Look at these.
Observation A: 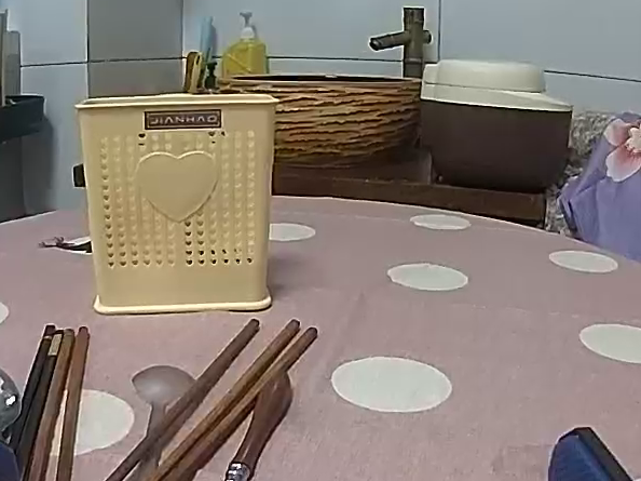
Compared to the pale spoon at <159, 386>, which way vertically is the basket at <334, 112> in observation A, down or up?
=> up
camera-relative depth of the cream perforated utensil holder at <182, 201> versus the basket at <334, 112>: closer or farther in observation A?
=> closer
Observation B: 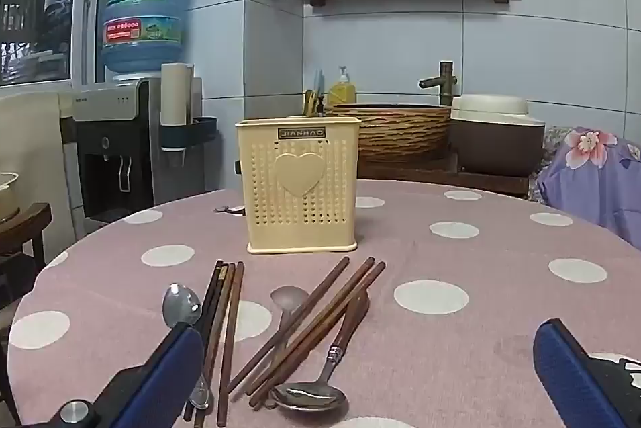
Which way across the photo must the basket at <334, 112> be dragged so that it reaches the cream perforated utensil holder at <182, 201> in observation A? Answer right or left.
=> left
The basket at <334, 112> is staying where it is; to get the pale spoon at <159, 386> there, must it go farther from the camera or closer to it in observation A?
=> farther
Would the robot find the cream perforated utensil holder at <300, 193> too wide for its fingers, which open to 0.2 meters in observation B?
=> no
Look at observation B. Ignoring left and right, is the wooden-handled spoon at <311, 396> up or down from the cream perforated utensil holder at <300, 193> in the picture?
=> down
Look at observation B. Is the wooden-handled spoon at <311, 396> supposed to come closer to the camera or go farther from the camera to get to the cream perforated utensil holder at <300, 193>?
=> farther
